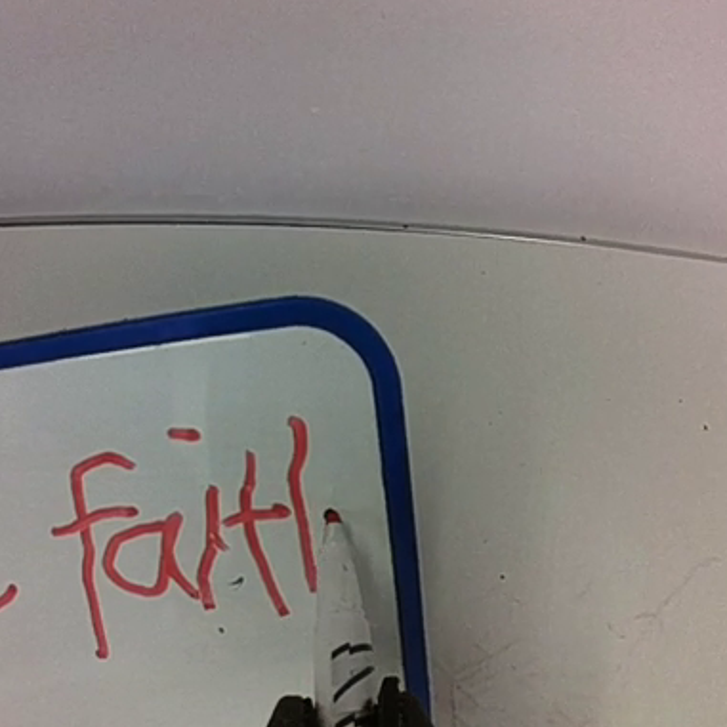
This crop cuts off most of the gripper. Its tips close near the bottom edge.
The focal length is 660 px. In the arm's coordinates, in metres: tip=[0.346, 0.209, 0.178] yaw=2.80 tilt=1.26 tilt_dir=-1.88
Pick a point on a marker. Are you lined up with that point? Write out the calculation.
Marker: pixel (348, 682)
Going straight down, the gripper lands at: (358, 725)
Error right in the image ≈ -0.001 m
Error up in the image ≈ 0.004 m
Image right, in the arm's axes = (cos(yaw), sin(yaw)) = (cos(2.80), sin(2.80)) = (-0.942, 0.335)
Image up, in the arm's axes = (-sin(yaw), cos(yaw)) = (-0.335, -0.942)
Move = error right · image right + error up · image up = -0.001 · (-0.942, 0.335) + 0.004 · (-0.335, -0.942) = (0.000, -0.004) m
Target = tip + move = (0.346, 0.209) + (0.000, -0.004) = (0.346, 0.205) m
Length of the move = √(0.000² + (-0.004)²) = 0.004 m
Lined up (within 0.02 m)? 0.004 < 0.02, so yes
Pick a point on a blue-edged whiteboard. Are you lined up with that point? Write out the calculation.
Blue-edged whiteboard: pixel (39, 634)
Going straight down, the gripper lands at: (358, 725)
Error right in the image ≈ -0.085 m
Error up in the image ≈ 0.034 m
Image right, in the arm's axes = (cos(yaw), sin(yaw)) = (cos(2.80), sin(2.80)) = (-0.942, 0.335)
Image up, in the arm's axes = (-sin(yaw), cos(yaw)) = (-0.335, -0.942)
Move = error right · image right + error up · image up = -0.085 · (-0.942, 0.335) + 0.034 · (-0.335, -0.942) = (0.069, -0.061) m
Target = tip + move = (0.346, 0.209) + (0.069, -0.061) = (0.415, 0.148) m
Length of the move = √(0.069² + (-0.061)²) = 0.092 m
Lined up (within 0.02 m)? 0.092 ≥ 0.02, so no
